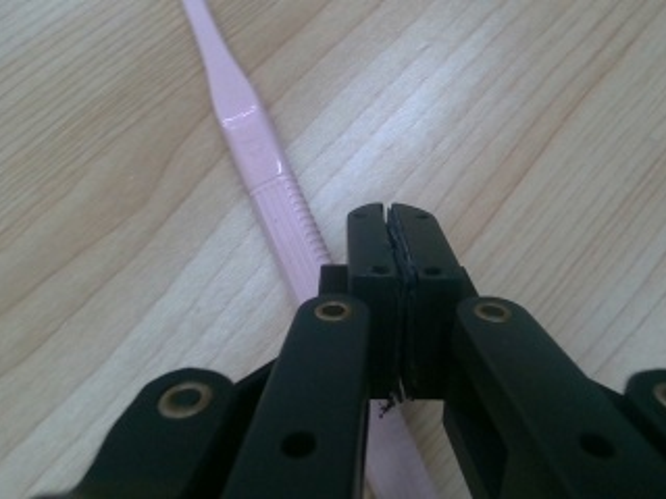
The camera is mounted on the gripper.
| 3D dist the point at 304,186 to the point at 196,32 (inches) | 2 |
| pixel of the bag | no bag in this image |
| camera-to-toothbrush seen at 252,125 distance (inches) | 5 |
